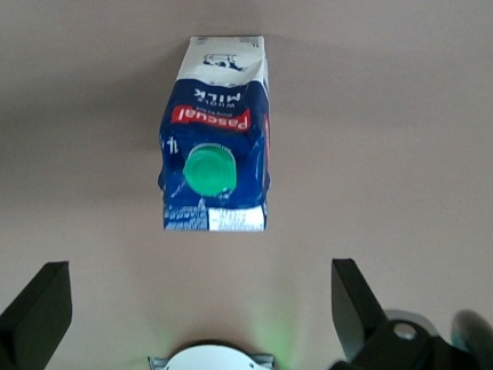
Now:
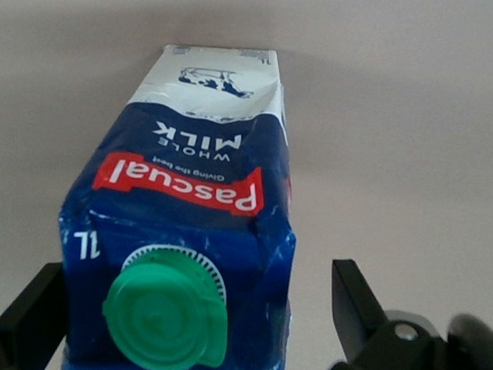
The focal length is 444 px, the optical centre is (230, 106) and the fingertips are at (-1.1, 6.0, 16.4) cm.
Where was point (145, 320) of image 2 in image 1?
[201, 174]
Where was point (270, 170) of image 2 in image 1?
[254, 109]
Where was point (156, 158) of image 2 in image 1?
[197, 107]
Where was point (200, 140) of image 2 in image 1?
[219, 97]
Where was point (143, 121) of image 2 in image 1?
[188, 89]
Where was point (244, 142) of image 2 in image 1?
[241, 97]
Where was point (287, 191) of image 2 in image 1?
[265, 120]
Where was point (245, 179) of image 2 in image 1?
[242, 114]
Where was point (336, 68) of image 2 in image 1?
[304, 44]
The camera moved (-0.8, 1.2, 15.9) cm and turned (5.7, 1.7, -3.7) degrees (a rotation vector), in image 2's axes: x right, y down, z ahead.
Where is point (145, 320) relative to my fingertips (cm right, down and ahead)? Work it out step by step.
In image 1: (201, 174)
Lens distortion: small
With the camera's turn undone = (201, 174) rotated by (-5.7, -1.7, 3.7) degrees = (181, 218)
Shift in y = 218 - 320 = -102 px
Pixels from centre = 218 - 106 = 112 px
Depth = (focal length · move down - pixels from centre · move ahead) / shift = (444 · 1.2 - 112 · 15.9) / (-102) = (532.8 - 1780.8) / (-102) = -1248 / (-102) = 12.2 cm
Right of the camera = (x - centre x) · depth / focal length = (145 - 230) · 12.2 / 444 = -2.3 cm
Down from the camera = (y - centre y) · depth / focal length = (320 - 106) · 12.2 / 444 = 5.9 cm
Offset = (right, down, depth) - fingertips = (-2.3, 5.9, 12.2) - (-1.1, 6.0, 16.4) = (-1.2, -0.1, -4.2) cm
Between the fingers? maybe
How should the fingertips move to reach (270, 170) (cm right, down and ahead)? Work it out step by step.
In image 1: (254, 109)
Lens distortion: small
With the camera's turn undone = (254, 109) rotated by (-5.7, -1.7, 3.7) degrees = (239, 154)
Shift in x = 239 - 270 = -31 px
Pixels from centre = 239 - 230 = 9 px
Depth = (focal length · move right - pixels from centre · move ahead) / shift = (444 · (-0.8) - 9 · 15.9) / (-31) = (-355.2 - 143.1) / (-31) = -498.3 / (-31) = 16.1 cm
Right of the camera = (x - centre x) · depth / focal length = (270 - 230) · 16.1 / 444 = 1.5 cm
Down from the camera = (y - centre y) · depth / focal length = (170 - 106) · 16.1 / 444 = 2.3 cm
Offset = (right, down, depth) - fingertips = (1.5, 2.3, 16.1) - (-1.1, 6.0, 16.4) = (2.6, -3.7, -0.3) cm
Between the fingers? no
